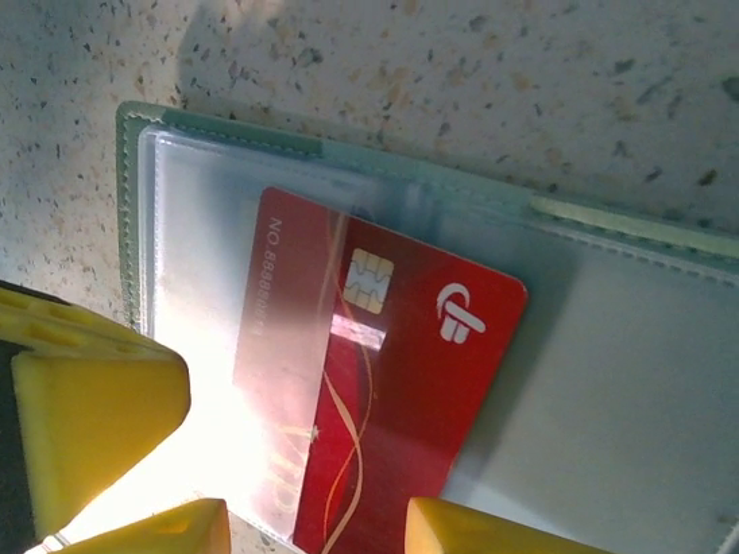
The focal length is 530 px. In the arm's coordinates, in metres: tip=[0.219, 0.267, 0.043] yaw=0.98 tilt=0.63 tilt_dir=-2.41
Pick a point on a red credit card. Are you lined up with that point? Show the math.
Red credit card: at (417, 403)
Where the gripper would land, going straight down: (380, 465)
Gap right in the picture ≈ 0.007 m
Gap up in the picture ≈ 0.017 m
Picture right, in the arm's axes = (cos(yaw), sin(yaw)) = (cos(0.98), sin(0.98)) = (0.557, 0.830)
Picture up, in the arm's axes = (-sin(yaw), cos(yaw)) = (-0.830, 0.557)
Move = gap right × picture right + gap up × picture up = 0.007 × (0.557, 0.830) + 0.017 × (-0.830, 0.557) = (-0.010, 0.015) m
Target = tip + move = (0.219, 0.267) + (-0.010, 0.015) = (0.209, 0.282) m
Distance to move = √((-0.010)² + 0.015²) = 0.018 m
Lined up (within 0.02 m)? 0.018 < 0.02, so yes
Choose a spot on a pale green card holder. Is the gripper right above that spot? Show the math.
Pale green card holder: at (225, 127)
Where the gripper would land, going straight down: (380, 465)
Gap right in the picture ≈ -0.046 m
Gap up in the picture ≈ 0.069 m
Picture right, in the arm's axes = (cos(yaw), sin(yaw)) = (cos(0.98), sin(0.98)) = (0.557, 0.830)
Picture up, in the arm's axes = (-sin(yaw), cos(yaw)) = (-0.830, 0.557)
Move = gap right × picture right + gap up × picture up = -0.046 × (0.557, 0.830) + 0.069 × (-0.830, 0.557) = (-0.083, 0.000) m
Target = tip + move = (0.219, 0.267) + (-0.083, 0.000) = (0.136, 0.267) m
Distance to move = √((-0.083)² + 0.000²) = 0.083 m
Lined up (within 0.02 m)? 0.083 ≥ 0.02, so no
